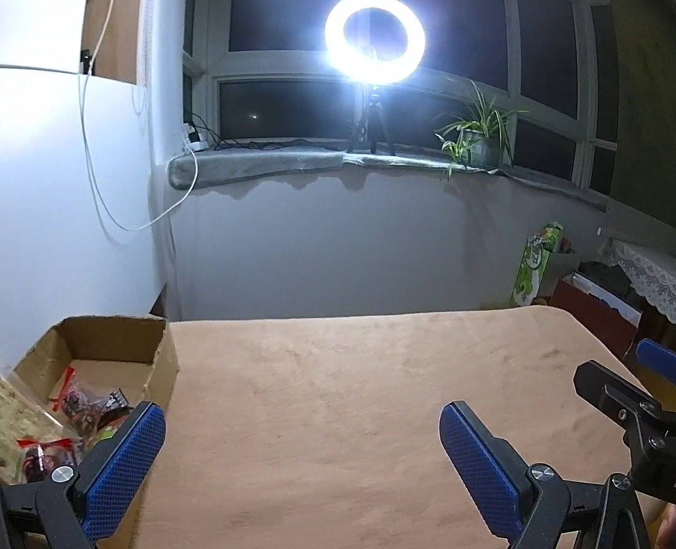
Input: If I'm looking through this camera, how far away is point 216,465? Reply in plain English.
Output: The camera is separated from point 216,465 by 23.0 cm.
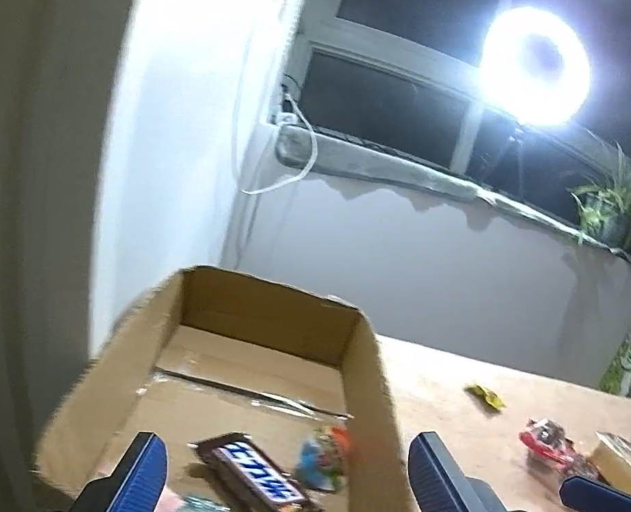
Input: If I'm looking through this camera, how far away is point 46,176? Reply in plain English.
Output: The camera is separated from point 46,176 by 16.4 cm.
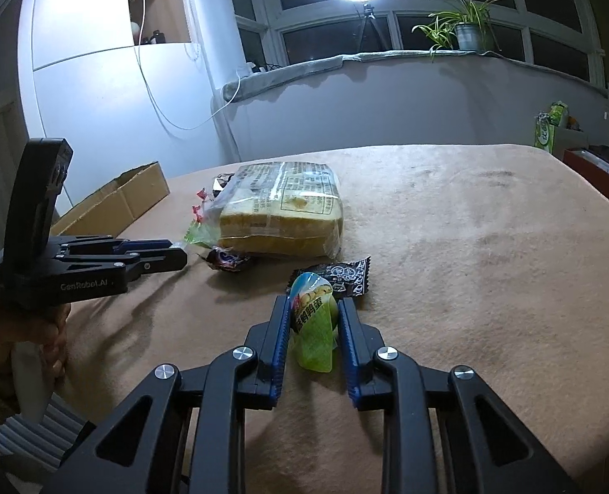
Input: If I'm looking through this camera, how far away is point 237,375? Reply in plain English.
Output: The camera is separated from point 237,375 by 7.0 cm.
